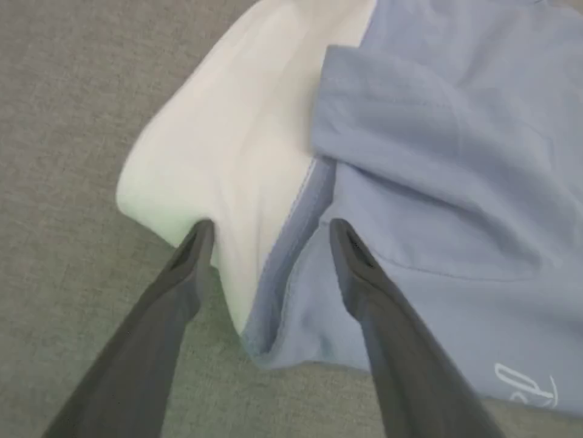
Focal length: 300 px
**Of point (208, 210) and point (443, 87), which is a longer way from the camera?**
point (443, 87)

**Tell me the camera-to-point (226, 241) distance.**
118mm

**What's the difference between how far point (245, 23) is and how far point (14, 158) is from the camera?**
41mm

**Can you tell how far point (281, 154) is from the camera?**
138mm

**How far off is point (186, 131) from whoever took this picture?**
124mm

